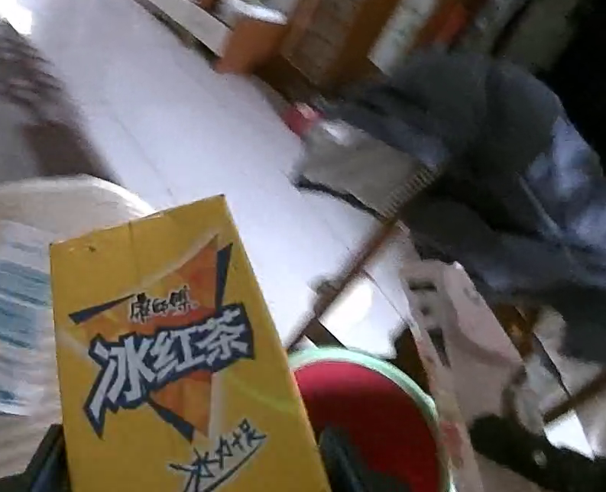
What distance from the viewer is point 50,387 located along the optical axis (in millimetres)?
233

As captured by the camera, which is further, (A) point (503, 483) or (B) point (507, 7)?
(B) point (507, 7)

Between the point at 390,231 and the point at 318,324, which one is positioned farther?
the point at 318,324

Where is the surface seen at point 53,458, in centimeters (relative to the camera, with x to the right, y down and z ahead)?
(-5.3, 4.6, 8.4)

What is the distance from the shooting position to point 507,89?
0.529m

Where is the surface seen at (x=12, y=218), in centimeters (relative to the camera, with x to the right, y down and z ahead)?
(-21.0, -2.7, 30.0)

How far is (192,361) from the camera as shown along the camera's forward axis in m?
0.105

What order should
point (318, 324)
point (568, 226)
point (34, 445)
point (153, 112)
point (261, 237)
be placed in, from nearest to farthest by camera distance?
point (34, 445) → point (568, 226) → point (318, 324) → point (261, 237) → point (153, 112)

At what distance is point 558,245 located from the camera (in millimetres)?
506

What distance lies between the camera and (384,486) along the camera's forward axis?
8.8 cm

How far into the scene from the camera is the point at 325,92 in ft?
8.012

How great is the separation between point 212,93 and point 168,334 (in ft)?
7.784

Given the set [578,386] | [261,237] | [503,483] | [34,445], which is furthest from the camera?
[261,237]

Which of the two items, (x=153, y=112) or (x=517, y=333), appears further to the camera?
(x=153, y=112)

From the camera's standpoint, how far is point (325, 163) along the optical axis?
0.748 meters

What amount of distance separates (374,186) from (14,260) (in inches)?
21.22

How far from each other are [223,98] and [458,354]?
230.6 cm

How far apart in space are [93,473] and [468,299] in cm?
19.0

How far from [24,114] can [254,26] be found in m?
2.333

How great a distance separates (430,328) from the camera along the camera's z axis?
0.693 feet

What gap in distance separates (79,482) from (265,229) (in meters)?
1.638

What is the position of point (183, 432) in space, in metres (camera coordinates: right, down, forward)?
(-0.025, 0.040, 0.094)

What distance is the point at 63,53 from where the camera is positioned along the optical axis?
6.526 feet
